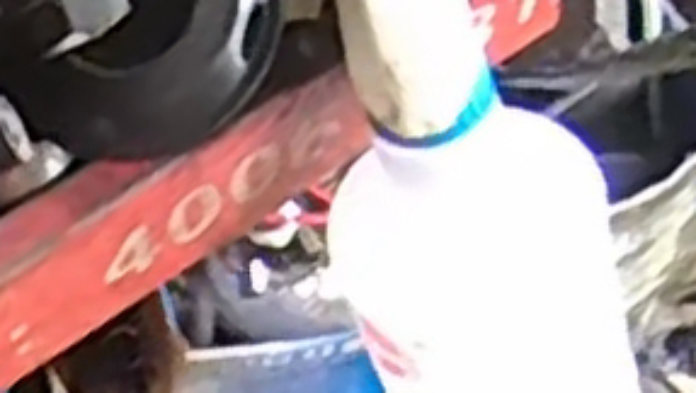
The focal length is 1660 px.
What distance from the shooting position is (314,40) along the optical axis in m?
0.407

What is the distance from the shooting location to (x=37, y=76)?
37.8cm

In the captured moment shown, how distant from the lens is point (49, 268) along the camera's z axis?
39.0 centimetres

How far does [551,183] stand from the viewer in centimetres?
43.7

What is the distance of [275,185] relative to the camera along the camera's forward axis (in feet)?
1.421

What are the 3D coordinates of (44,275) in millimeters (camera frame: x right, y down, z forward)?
(-72, 19, 391)

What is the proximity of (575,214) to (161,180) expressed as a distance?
0.119 m

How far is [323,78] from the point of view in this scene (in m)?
0.407

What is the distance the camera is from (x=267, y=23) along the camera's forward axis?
37.8 cm

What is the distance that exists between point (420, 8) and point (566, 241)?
9.5 cm

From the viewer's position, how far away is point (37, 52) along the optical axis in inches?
14.74

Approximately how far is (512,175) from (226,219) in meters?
0.074

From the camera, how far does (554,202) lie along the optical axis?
0.438 metres

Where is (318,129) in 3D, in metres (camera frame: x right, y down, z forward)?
(-0.008, -0.017, 0.433)

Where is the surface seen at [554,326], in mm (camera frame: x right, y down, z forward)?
(55, 35, 447)

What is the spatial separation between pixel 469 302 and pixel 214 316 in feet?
0.792
